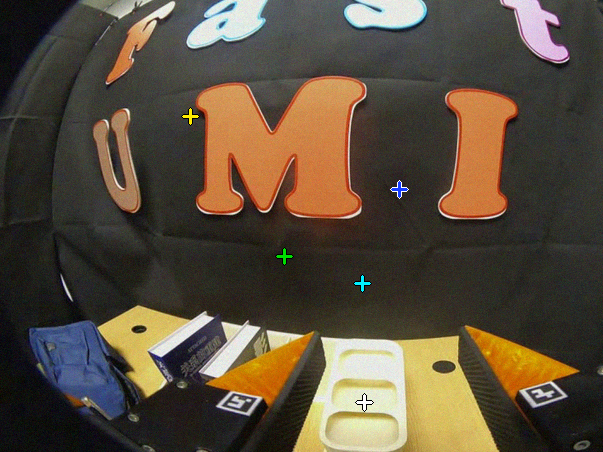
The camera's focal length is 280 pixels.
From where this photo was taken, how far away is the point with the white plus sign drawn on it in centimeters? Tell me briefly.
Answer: About 27 cm.
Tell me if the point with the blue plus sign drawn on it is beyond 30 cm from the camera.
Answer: yes
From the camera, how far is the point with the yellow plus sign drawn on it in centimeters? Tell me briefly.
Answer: 52 cm, roughly.
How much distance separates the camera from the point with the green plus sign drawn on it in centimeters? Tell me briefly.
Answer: About 56 cm from the camera.
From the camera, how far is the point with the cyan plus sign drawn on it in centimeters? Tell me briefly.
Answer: 54 cm, roughly.
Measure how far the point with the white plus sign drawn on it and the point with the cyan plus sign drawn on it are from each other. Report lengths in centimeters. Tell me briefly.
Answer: That's roughly 30 cm.
